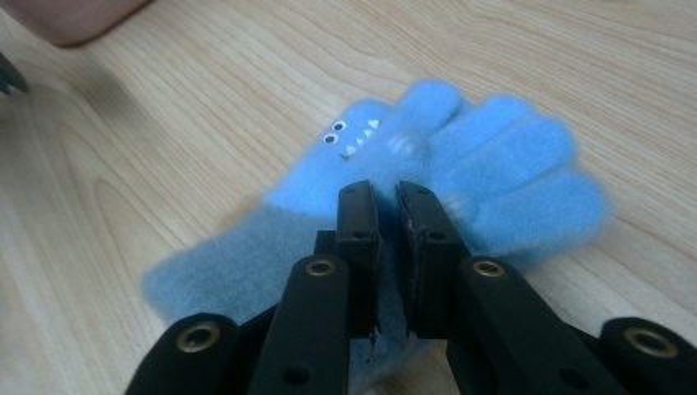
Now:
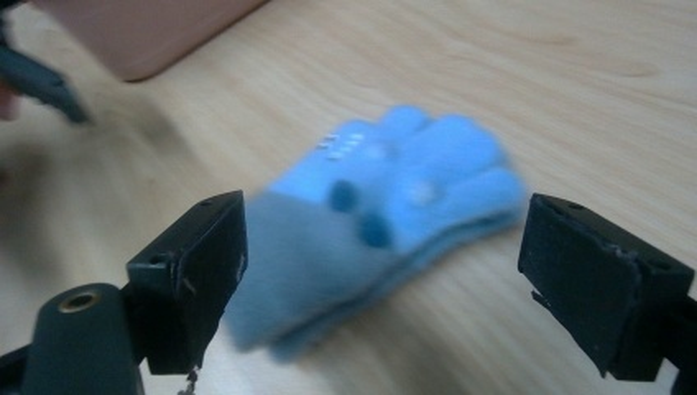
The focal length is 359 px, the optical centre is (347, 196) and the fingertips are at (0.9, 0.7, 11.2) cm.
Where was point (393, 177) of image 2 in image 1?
[426, 184]
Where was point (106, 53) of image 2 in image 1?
[23, 7]
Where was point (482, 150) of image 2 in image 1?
[540, 148]
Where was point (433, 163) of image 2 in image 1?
[477, 166]
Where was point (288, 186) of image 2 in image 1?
[292, 197]
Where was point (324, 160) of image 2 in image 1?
[333, 158]
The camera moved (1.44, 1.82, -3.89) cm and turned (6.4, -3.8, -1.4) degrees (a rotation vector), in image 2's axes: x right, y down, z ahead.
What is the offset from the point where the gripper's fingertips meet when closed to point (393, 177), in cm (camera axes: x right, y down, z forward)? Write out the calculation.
Same point in image 1: (426, 184)
Lens distortion: small
With the camera's turn undone = (426, 184) rotated by (-6.4, 3.8, 1.4) degrees = (451, 227)
Disparity in x = 451 - 393 = 58 px
Pixels from centre = 451 - 347 = 104 px
Depth = (focal length · move right - pixels from centre · move ahead) / disparity = (359 · 1.44 - 104 · (-3.89)) / 58 = (516.96 - (-404.56)) / 58 = 921.52 / 58 = 15.9 cm
Right of the camera = (x - centre x) · depth / focal length = (393 - 347) · 15.9 / 359 = 2.0 cm
Down from the camera = (y - centre y) · depth / focal length = (177 - 196) · 15.9 / 359 = -0.8 cm
From the fingertips = (right, down, depth) - fingertips = (2.0, -0.8, 15.9) - (0.9, 0.7, 11.2) = (1.1, -1.5, 4.7) cm
Between the fingers? no
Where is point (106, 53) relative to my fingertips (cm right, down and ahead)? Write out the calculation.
Same point in image 1: (23, 7)
Lens distortion: small, but there's too little parallax to triangulate reliably
Depth ≈ 23.7 cm
Right of the camera ≈ -16.2 cm
Down from the camera ≈ -9.6 cm
From the fingertips = (right, down, depth) - fingertips = (-16.2, -9.6, 23.7) - (0.9, 0.7, 11.2) = (-17.1, -10.3, 12.5) cm
Between the fingers? no
